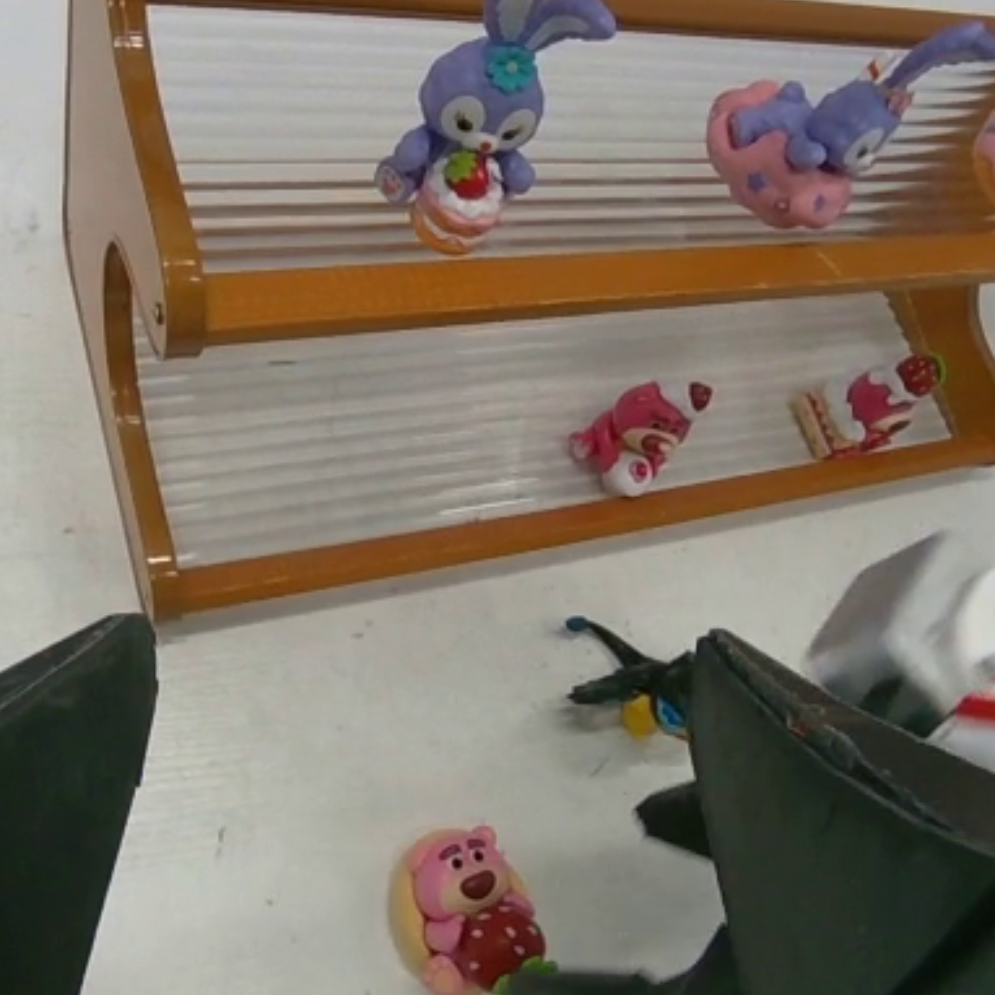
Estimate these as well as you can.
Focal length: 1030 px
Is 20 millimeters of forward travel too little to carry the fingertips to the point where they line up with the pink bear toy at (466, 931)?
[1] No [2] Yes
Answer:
[2]
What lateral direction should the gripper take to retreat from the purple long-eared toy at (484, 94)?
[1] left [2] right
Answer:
[1]
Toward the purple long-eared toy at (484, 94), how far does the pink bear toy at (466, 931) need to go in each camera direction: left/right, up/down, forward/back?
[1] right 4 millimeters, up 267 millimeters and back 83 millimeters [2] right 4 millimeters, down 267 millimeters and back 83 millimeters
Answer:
[1]
